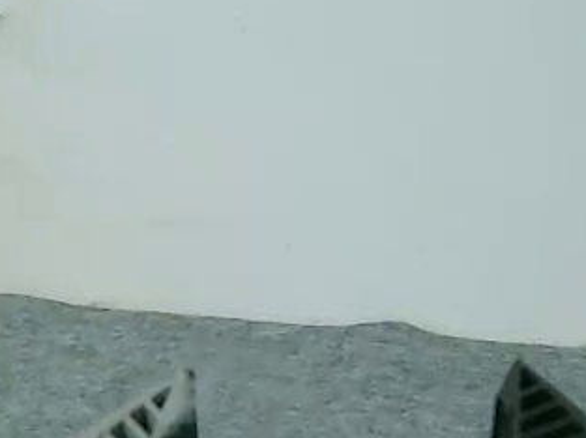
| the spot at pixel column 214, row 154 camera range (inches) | 18.4 |
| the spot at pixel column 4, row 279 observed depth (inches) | 21.1 |
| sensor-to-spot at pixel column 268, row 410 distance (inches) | 16.1 |
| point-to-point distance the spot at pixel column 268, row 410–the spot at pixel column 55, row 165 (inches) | 7.8 |
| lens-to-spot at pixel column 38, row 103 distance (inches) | 19.0 |
